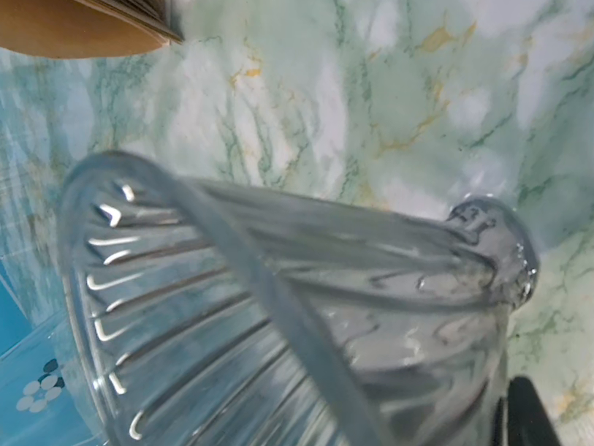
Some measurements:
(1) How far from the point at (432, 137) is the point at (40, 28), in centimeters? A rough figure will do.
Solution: Close to 16 cm.
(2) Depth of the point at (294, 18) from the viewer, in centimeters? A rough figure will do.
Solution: Looks like 17 cm.
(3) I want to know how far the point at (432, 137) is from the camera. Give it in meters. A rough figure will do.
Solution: 0.14 m.
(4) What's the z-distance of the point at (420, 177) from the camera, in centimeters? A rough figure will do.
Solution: The point at (420, 177) sits about 15 cm away.
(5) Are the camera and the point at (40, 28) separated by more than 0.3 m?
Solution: no
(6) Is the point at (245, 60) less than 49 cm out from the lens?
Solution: yes
